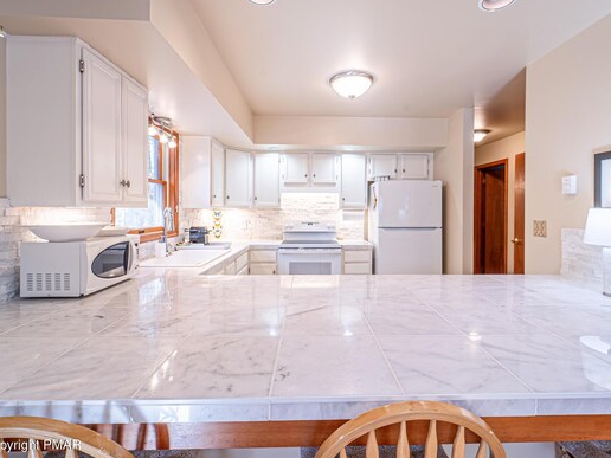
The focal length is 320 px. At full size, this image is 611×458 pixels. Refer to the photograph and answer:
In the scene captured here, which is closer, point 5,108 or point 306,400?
point 306,400

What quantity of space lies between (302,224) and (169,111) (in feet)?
6.53

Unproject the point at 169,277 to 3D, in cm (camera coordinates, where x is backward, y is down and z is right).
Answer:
(-192, 29, -80)

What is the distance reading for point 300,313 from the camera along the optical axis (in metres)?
1.21

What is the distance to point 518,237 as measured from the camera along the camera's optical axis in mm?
3986

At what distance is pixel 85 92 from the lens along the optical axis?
1.53m

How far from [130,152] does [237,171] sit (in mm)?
2066

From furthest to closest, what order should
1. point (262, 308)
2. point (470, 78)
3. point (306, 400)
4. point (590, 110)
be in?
1. point (470, 78)
2. point (590, 110)
3. point (262, 308)
4. point (306, 400)

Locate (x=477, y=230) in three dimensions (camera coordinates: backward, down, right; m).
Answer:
(-4.82, 0.02, 2.65)

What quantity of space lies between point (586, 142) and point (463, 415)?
2.01 m

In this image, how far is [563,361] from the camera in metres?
0.80

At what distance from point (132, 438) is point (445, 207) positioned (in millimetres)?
3717

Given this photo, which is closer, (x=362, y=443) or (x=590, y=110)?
(x=362, y=443)

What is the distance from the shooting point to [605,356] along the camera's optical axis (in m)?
0.82

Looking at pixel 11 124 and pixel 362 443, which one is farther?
pixel 11 124

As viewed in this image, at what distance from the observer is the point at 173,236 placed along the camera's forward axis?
10.7ft

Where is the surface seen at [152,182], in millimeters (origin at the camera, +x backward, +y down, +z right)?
(-3011, -427, -1411)

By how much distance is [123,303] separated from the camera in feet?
4.56

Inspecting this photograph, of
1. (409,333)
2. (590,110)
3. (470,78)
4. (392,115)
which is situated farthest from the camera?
(392,115)

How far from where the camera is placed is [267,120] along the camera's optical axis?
370cm

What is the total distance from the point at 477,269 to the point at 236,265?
146 inches

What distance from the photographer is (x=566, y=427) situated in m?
0.72

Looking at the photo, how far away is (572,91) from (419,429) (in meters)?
2.22
